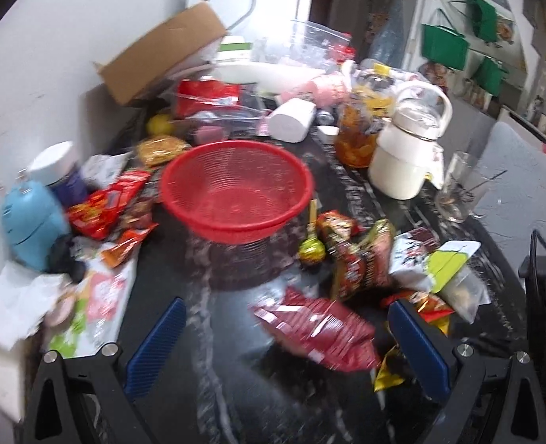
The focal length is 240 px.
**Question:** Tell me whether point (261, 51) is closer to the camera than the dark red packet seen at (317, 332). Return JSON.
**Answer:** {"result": false}

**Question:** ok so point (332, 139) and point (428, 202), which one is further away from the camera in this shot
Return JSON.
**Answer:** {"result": "point (332, 139)"}

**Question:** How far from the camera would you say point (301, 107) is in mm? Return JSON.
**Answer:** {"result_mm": 493}

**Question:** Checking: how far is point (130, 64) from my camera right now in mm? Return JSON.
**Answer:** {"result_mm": 301}

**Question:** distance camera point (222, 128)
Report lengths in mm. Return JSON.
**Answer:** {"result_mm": 463}

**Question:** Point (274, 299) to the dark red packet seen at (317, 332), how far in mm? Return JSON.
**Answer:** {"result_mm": 92}

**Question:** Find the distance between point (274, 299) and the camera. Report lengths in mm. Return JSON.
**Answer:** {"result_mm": 235}

